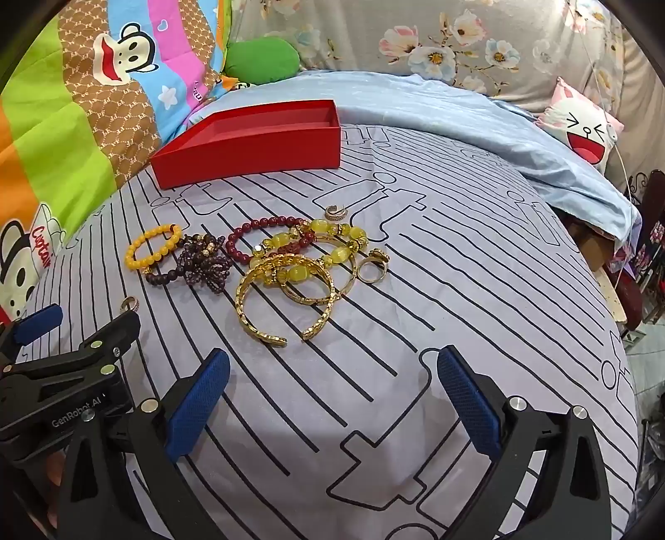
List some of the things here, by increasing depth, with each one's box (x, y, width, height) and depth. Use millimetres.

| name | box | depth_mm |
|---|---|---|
| gold bangle | [278, 235, 81, 71] | 160 |
| gold bangle | [235, 253, 102, 93] | 162 |
| gold ring | [357, 248, 32, 36] | 175 |
| gold bangle | [125, 225, 57, 45] | 180 |
| red bead bracelet | [225, 216, 90, 49] | 181 |
| gold ring | [325, 205, 23, 17] | 217 |
| red box | [150, 100, 191, 89] | 242 |
| light blue blanket | [188, 71, 453, 177] | 475 |

